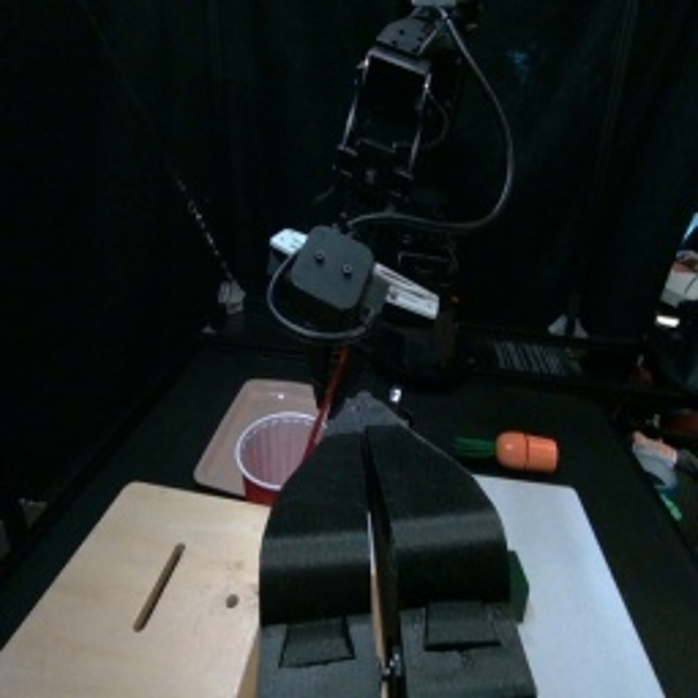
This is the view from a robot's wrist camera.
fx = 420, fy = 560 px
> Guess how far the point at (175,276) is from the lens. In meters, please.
About 0.796 m
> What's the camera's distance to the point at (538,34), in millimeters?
About 818 mm
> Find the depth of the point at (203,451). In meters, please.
About 0.599 m
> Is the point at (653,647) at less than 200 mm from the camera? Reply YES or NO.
NO
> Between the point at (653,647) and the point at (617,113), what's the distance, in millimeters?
About 685 mm
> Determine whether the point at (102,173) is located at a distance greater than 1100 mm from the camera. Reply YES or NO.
NO
